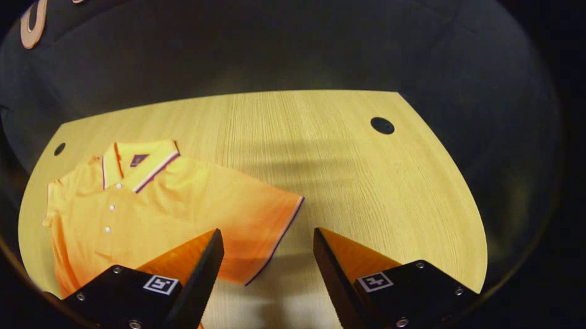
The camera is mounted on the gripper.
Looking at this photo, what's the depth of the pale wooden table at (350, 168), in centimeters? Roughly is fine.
Approx. 29 cm
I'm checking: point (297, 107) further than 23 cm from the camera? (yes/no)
Yes
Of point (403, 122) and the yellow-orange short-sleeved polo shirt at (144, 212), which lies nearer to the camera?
The yellow-orange short-sleeved polo shirt at (144, 212)
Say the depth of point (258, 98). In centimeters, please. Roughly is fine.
Approx. 39 cm
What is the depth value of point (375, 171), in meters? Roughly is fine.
Approx. 0.29 m
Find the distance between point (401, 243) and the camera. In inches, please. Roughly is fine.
Approx. 9 in
